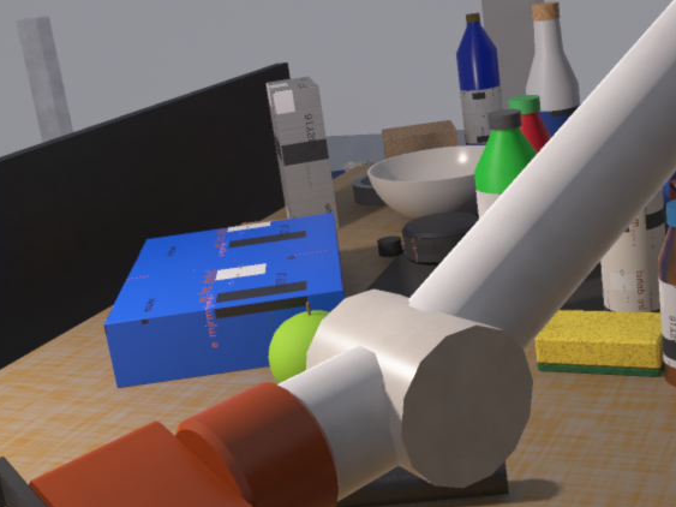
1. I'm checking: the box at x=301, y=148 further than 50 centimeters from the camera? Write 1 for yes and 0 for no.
1
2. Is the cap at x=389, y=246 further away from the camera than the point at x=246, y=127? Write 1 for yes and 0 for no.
0
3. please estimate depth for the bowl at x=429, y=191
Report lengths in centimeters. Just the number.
123.0
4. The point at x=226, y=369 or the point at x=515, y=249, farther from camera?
point at x=226, y=369
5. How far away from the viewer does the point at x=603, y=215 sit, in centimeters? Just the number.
51.3
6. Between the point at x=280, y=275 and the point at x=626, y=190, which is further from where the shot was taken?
point at x=280, y=275
